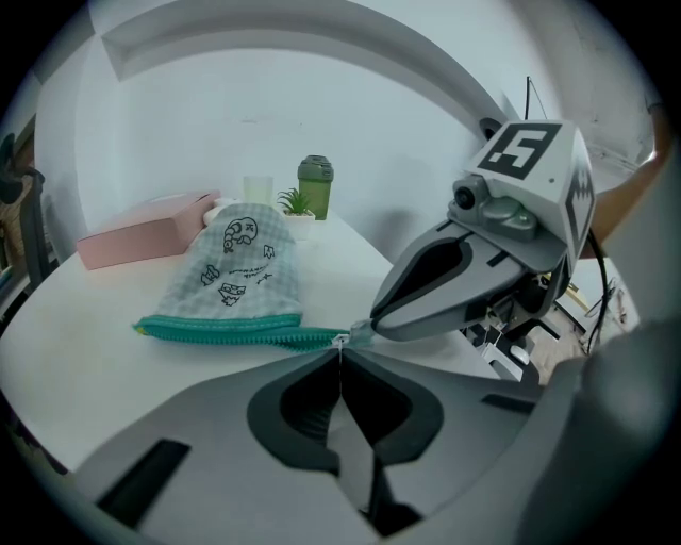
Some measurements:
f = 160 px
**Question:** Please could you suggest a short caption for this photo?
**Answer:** Grippers at a zippered pouch

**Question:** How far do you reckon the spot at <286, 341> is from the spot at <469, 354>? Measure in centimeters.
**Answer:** 17.1 cm

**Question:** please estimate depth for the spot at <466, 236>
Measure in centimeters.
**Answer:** 10.3 cm

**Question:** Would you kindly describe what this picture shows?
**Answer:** A wide-angle view shows two grey grippers near a checked pouch with a teal zipper on a white table, with a pink box, a small green plant and a green bottle behind it.

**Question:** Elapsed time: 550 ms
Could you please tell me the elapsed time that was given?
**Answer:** 550 ms

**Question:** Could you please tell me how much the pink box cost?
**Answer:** The photo can't show its price.

